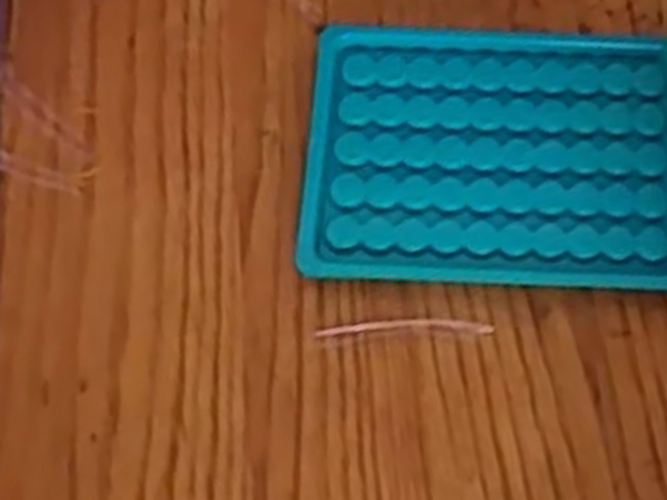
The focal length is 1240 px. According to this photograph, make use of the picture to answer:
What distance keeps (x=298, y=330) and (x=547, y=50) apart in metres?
0.132

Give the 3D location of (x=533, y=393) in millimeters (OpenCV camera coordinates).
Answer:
(65, 47, 401)

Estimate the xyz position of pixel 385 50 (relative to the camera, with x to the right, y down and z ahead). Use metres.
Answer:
(0.019, -0.071, 0.443)

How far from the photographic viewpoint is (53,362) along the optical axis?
421mm

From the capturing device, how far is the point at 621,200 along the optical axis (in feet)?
1.350

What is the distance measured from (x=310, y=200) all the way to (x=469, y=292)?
0.063m

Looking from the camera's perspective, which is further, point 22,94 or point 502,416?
point 22,94

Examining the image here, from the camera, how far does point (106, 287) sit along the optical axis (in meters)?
0.427

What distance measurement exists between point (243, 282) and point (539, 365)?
0.335ft

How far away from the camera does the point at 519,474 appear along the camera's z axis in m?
0.392

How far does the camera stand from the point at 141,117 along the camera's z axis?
1.477 feet

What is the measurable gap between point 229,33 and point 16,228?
10.1cm

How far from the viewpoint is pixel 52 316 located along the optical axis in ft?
1.401

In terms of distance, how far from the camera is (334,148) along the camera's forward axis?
43.1 centimetres

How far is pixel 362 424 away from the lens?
0.403 metres

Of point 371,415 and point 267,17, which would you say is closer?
point 371,415

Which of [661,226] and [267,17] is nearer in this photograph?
[661,226]

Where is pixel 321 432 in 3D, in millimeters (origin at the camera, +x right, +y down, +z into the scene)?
(-3, 58, 404)

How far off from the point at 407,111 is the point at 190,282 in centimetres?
9.4

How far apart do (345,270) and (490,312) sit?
0.050 meters

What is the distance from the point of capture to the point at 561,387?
400 mm
